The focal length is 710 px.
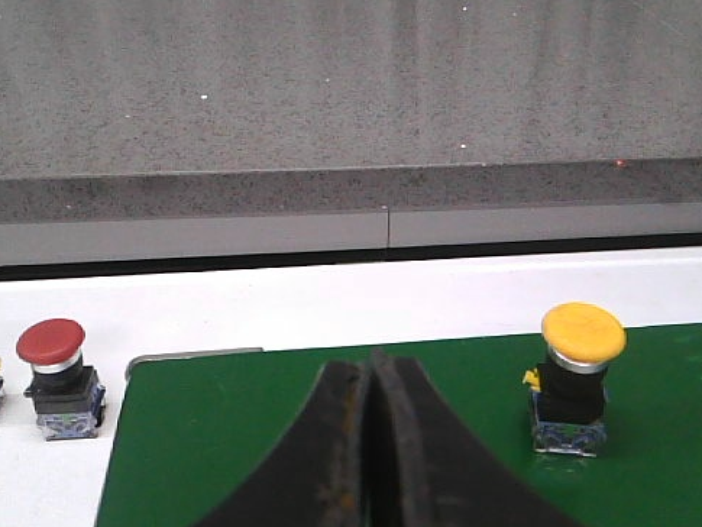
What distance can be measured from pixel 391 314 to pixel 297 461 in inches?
19.07

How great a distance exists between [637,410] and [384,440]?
0.329m

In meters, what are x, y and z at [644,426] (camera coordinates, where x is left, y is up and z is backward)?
(-0.157, -0.087, -0.381)

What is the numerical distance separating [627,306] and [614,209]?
0.093m

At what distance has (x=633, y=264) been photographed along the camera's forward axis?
619mm

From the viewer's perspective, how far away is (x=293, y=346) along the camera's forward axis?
1.762 ft

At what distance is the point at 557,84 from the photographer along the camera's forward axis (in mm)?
707

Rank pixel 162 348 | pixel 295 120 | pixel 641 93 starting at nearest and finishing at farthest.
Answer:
pixel 162 348 < pixel 295 120 < pixel 641 93

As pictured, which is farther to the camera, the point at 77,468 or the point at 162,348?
the point at 162,348

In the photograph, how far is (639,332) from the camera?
441 millimetres

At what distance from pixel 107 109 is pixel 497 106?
0.363 m

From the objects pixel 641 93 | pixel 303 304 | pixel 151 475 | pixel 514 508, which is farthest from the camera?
pixel 641 93

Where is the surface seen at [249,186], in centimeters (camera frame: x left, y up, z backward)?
(8.1, 6.2, -57.1)

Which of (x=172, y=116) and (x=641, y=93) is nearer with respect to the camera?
(x=172, y=116)

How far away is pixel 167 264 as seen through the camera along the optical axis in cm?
62.0

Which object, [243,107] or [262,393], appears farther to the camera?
[243,107]

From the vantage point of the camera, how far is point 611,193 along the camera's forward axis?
59.1cm

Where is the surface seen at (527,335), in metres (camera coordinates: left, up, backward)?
(-0.109, -0.044, -0.439)

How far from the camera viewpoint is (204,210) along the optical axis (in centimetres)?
58.4

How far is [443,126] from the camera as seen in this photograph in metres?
0.628

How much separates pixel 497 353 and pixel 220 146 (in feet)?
0.988

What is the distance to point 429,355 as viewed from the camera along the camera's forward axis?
0.427 meters

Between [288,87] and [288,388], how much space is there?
1.269ft
